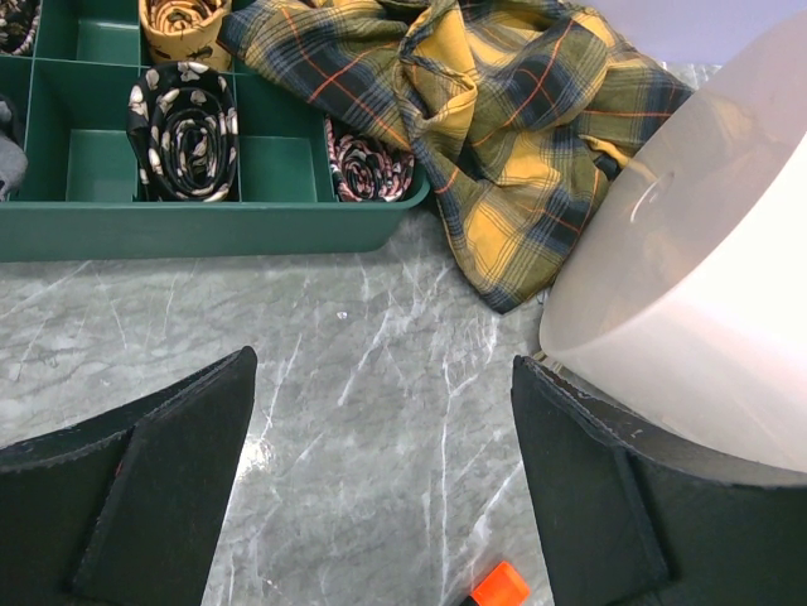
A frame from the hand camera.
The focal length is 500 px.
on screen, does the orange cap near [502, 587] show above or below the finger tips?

below

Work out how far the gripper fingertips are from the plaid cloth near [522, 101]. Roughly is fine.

27 centimetres

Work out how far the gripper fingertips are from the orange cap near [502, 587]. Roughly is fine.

24 centimetres

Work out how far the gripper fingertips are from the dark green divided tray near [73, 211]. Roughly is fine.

22 centimetres

